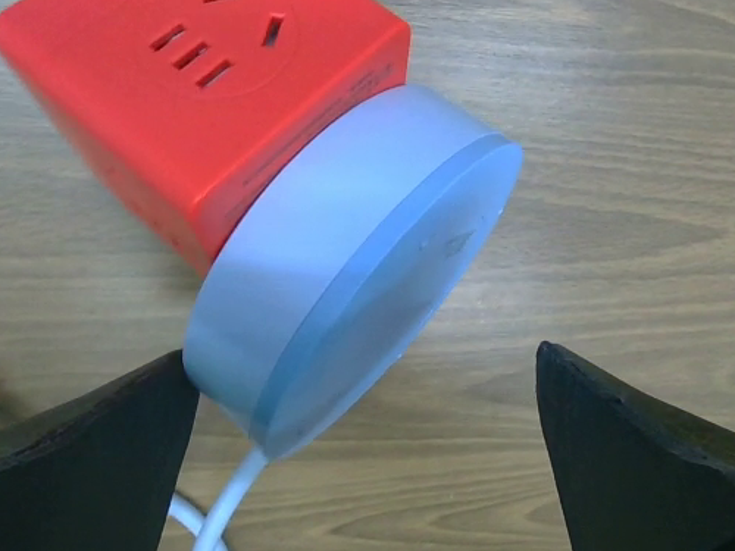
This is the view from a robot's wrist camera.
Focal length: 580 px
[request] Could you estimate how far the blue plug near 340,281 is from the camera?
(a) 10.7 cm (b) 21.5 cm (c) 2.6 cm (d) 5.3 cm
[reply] a
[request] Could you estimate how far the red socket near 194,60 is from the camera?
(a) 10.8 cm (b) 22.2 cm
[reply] a
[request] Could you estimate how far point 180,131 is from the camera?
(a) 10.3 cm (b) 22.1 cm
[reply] a
